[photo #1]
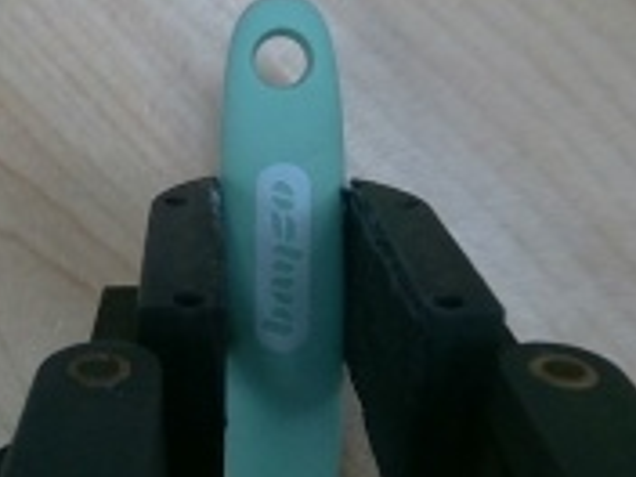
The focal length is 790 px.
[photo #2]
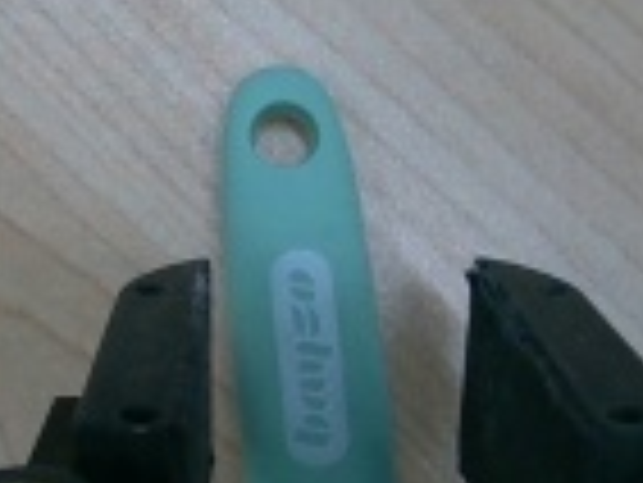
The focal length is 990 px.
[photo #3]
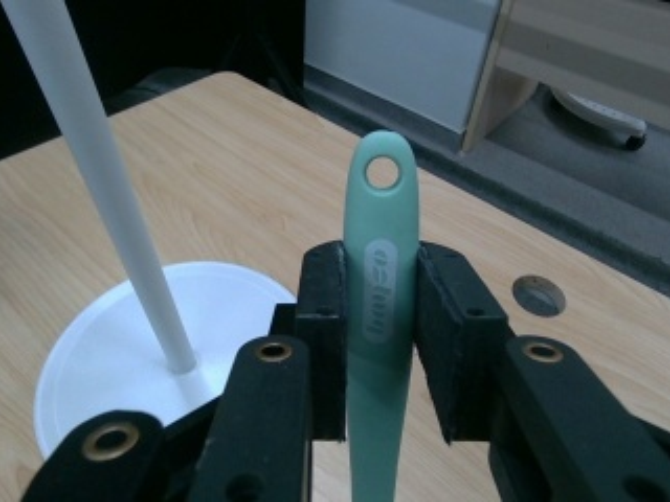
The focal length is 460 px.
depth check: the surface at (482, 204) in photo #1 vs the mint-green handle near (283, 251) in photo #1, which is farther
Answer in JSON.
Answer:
{"value": "surface at (482, 204) in photo #1"}
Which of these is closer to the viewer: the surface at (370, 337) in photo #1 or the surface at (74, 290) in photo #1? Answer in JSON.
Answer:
{"value": "surface at (370, 337) in photo #1"}
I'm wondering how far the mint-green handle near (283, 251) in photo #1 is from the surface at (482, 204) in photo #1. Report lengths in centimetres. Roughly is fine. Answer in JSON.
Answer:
{"value_cm": 4}
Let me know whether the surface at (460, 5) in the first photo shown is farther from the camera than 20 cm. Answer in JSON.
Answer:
{"value": false}
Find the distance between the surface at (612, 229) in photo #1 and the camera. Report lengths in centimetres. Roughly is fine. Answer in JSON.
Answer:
{"value_cm": 13}
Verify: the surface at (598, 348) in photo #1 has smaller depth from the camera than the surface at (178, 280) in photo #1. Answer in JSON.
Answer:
{"value": false}
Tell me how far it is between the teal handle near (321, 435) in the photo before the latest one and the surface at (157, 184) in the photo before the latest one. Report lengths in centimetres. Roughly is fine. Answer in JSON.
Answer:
{"value_cm": 4}
